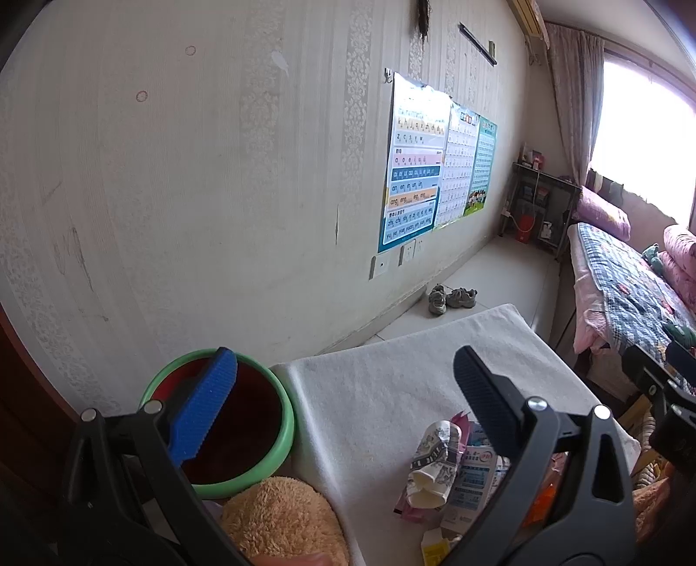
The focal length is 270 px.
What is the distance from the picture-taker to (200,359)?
374 mm

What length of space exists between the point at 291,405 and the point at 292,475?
10.3 cm

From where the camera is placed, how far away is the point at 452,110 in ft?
2.861

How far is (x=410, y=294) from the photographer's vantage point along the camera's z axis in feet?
3.993

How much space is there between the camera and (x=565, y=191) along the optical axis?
1871 mm

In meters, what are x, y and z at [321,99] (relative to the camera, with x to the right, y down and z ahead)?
(-0.053, -0.376, 0.488)

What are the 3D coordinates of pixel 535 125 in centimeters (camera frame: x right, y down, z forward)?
(189.8, -148.4, 186.6)

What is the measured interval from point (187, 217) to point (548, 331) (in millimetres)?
1605

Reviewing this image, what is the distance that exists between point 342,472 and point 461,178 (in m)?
1.286

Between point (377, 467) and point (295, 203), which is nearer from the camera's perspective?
point (377, 467)

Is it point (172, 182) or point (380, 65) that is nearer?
point (172, 182)

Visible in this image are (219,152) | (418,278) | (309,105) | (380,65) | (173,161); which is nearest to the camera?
(173,161)

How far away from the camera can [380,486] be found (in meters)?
0.250

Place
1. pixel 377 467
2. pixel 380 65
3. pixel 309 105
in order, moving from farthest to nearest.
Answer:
pixel 380 65, pixel 309 105, pixel 377 467

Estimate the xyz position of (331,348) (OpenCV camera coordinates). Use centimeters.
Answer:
(-5.1, 26.4, 92.6)

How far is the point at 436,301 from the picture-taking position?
1.264m

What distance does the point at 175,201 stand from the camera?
37.9 centimetres

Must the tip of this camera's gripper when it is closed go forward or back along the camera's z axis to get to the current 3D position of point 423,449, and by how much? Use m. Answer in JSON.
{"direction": "forward", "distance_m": 0.096}

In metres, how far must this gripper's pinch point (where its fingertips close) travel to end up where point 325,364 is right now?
0.313

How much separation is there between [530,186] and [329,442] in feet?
9.090

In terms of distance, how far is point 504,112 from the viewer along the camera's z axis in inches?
52.97

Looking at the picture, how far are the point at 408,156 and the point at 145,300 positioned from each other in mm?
816

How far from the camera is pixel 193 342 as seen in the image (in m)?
0.513

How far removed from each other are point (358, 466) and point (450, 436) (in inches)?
5.07

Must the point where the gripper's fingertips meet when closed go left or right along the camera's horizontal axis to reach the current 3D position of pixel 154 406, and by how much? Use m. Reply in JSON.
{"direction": "left", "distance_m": 0.061}

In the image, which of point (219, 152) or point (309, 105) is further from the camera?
point (309, 105)

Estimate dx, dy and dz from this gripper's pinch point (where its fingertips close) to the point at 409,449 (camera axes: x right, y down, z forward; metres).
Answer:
(0.086, 0.201, 0.165)
